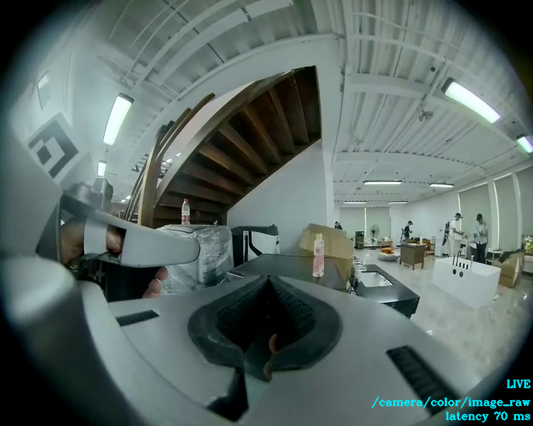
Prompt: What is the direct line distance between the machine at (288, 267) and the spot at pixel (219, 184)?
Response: 138 cm.

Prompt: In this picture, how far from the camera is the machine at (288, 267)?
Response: 73 cm.

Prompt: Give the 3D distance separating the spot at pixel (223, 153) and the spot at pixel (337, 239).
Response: 159 cm.

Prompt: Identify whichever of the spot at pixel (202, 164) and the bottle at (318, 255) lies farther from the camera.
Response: The spot at pixel (202, 164).

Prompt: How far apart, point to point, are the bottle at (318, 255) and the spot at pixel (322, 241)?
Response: 7 cm.

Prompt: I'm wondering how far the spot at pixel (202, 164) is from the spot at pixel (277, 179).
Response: 116 cm.

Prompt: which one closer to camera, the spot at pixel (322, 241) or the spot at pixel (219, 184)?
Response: The spot at pixel (322, 241).

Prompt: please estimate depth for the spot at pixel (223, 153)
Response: 132 cm.

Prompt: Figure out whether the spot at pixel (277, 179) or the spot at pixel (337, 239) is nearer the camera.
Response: The spot at pixel (337, 239).

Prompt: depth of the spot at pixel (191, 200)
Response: 164 cm.

